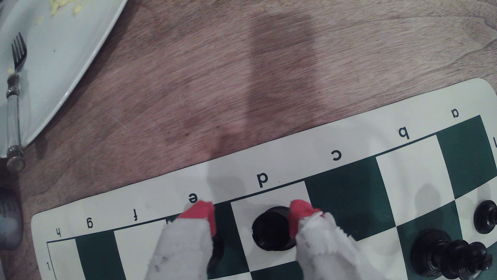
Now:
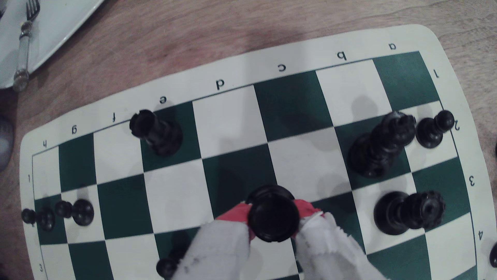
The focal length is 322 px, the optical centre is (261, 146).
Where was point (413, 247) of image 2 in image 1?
out of view
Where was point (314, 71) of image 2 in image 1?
[374, 157]
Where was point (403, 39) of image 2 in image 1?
[464, 101]
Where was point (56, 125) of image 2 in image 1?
[67, 212]
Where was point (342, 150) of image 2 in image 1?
[403, 251]
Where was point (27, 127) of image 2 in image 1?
[34, 206]
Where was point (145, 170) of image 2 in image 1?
out of view
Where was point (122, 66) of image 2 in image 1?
[133, 146]
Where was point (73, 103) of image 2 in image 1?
[81, 187]
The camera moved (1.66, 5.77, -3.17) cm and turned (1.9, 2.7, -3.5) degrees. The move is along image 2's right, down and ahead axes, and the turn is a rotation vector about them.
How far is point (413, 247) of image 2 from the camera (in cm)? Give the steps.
In image 1: out of view, so can't triangulate
Estimated depth ~ 15.0 cm
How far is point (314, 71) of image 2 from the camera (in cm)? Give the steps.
In image 1: (374, 157)
Lens distortion: too large to triangulate
Estimated depth ~ 18.2 cm
